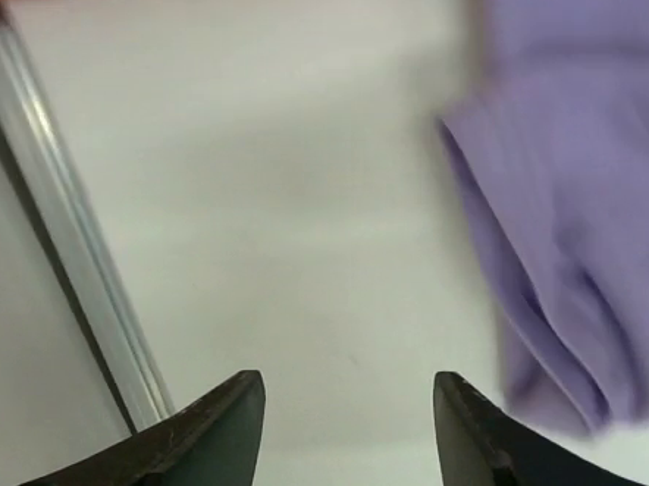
the purple cloth near [646, 147] L/R:
right
the purple cloth near [646, 147] distance along gripper axis:
0.08 m
